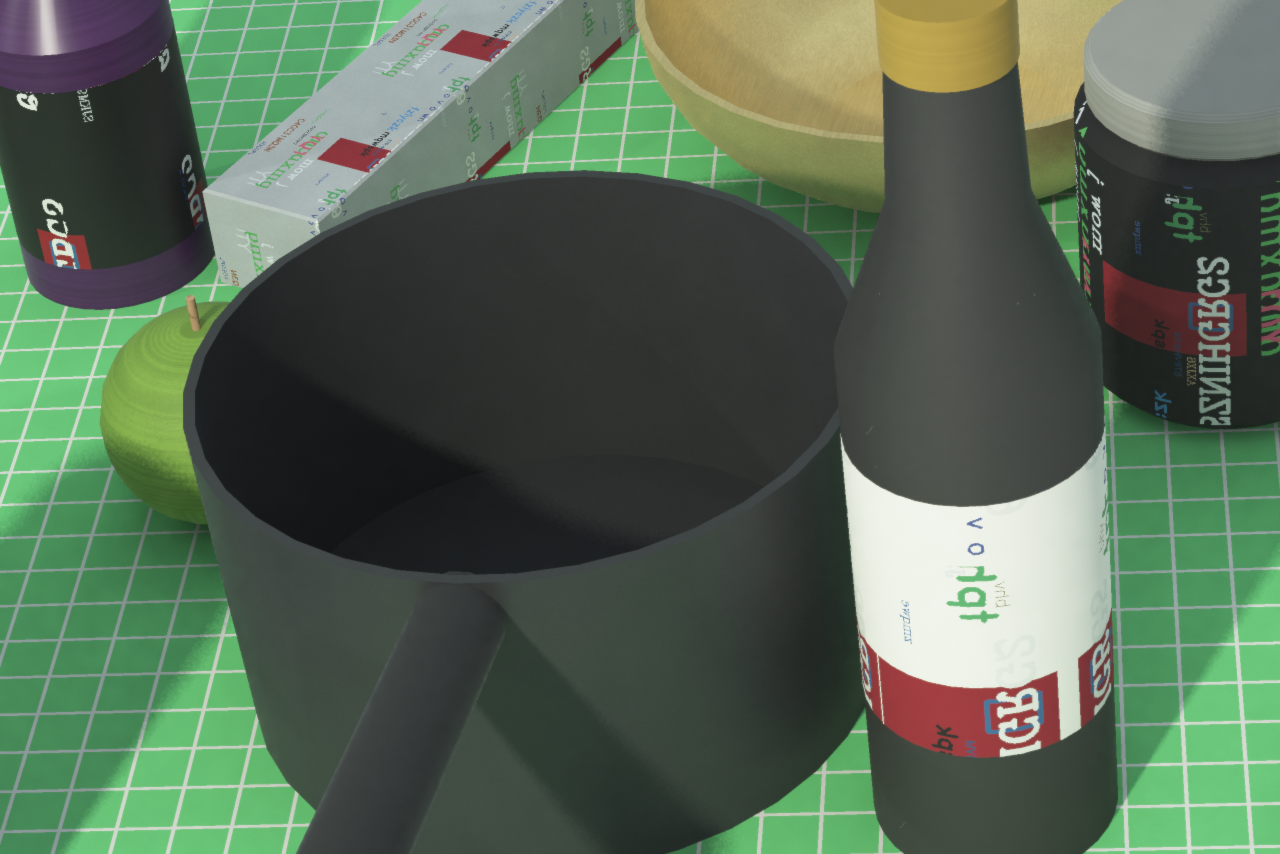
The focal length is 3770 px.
camera distance: the pot seen at (529, 451) less than the bottle seen at (975, 466)?
a. No
b. Yes
Answer: a
How far off is the surface at (103, 432) from whoever took this picture?
a. 369.4 cm
b. 102.9 cm
c. 195.0 cm
d. 700.1 cm
Answer: b
Could you figure out which of the surface at (339, 106) and the surface at (806, 316) is farther away?
a. the surface at (339, 106)
b. the surface at (806, 316)
Answer: a
Please report the distance between the lens and the surface at (447, 285).
a. 515.0 cm
b. 100.9 cm
c. 299.1 cm
d. 173.8 cm
Answer: b
